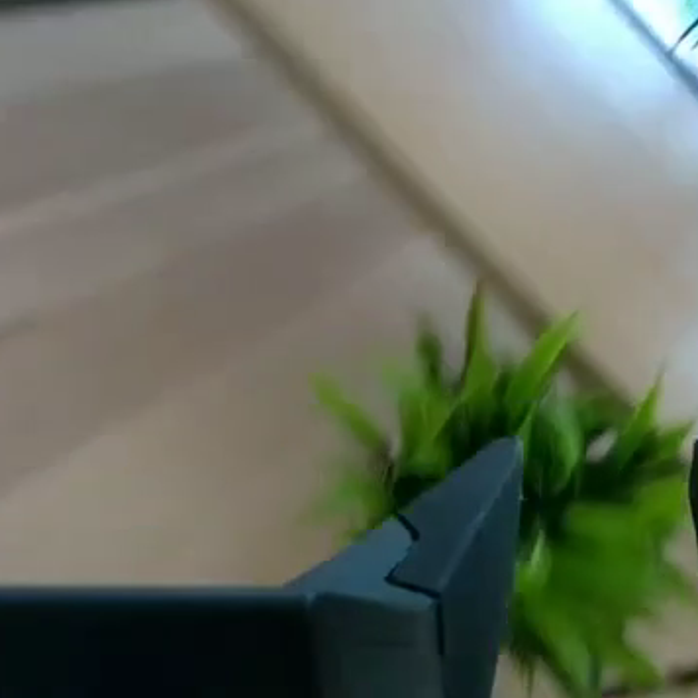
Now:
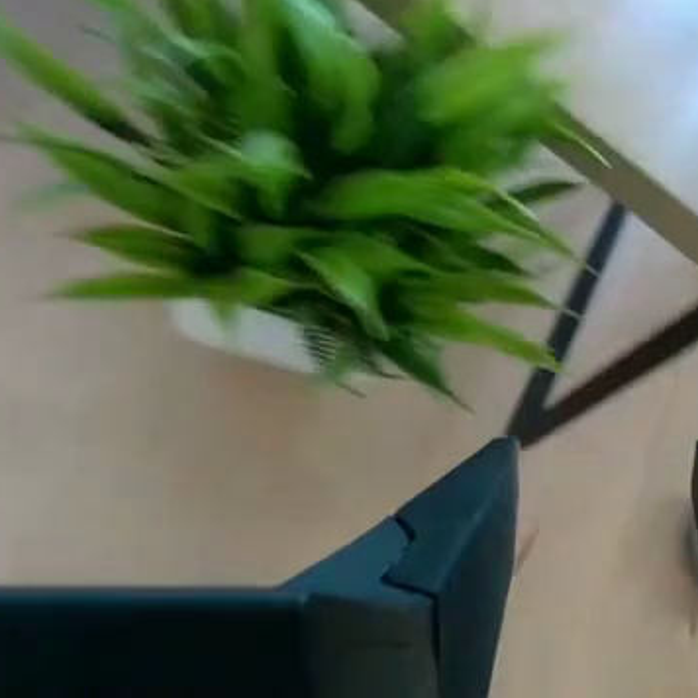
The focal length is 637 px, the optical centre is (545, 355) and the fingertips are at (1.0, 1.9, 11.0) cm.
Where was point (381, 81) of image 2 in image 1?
[581, 443]
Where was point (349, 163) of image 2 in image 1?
[560, 499]
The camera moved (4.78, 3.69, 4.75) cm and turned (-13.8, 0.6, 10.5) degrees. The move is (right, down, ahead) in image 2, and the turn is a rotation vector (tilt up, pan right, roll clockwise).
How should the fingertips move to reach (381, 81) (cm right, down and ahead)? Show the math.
Match in image 1: (581, 443)
Lens distortion: small
Without the rotation = (581, 443) rotated by (13.8, -0.6, -10.5) degrees = (576, 282)
Parallax in y = 282 − 81 = 201 px
Pixels from centre = 282 − 355 = -73 px
Depth = (focal length × move down − pixels from centre × move ahead) ÷ parallax = (637 × 3.69 − (-73) × 4.75) ÷ 201 = (2350.53 − (-346.75)) ÷ 201 = 2697.28 ÷ 201 = 13.4 cm
Right of the camera = (x − centre x) × depth ÷ focal length = (381 − 545) × 13.4 ÷ 637 = -3.4 cm
Down from the camera = (y − centre y) × depth ÷ focal length = (81 − 355) × 13.4 ÷ 637 = -5.8 cm
Offset = (right, down, depth) − fingertips = (-3.4, -5.8, 13.4) − (1.0, 1.9, 11.0) = (-4.4, -7.7, 2.4) cm
Between the fingers? no
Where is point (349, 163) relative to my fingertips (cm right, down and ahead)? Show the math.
Match in image 1: (560, 499)
Lens distortion: small
Without the rotation = (560, 499) rotated by (13.8, -0.6, -10.5) degrees = (565, 340)
Parallax in x = 565 − 349 = 216 px
Pixels from centre = 565 − 545 = 20 px
Depth = (focal length × move right − pixels from centre × move ahead) ÷ parallax = (637 × 4.78 − 20 × 4.75) ÷ 216 = (3044.86 − 95) ÷ 216 = 2949.86 ÷ 216 = 13.7 cm
Right of the camera = (x − centre x) × depth ÷ focal length = (349 − 545) × 13.7 ÷ 637 = -4.2 cm
Down from the camera = (y − centre y) × depth ÷ focal length = (163 − 355) × 13.7 ÷ 637 = -4.1 cm
Offset = (right, down, depth) − fingertips = (-4.2, -4.1, 13.7) − (1.0, 1.9, 11.0) = (-5.2, -6.0, 2.7) cm
Between the fingers? no
